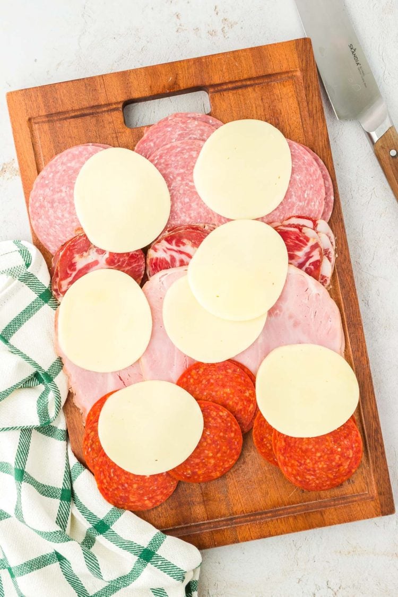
Input: Tell me if the round provolone slice @ (150, 426) is wider than 4 centimetres.
Output: Yes.
Input: Tell me how long the cutting board handle hole @ (164, 107) is, end to end. In cm, please. Just the number.
Output: 8.7
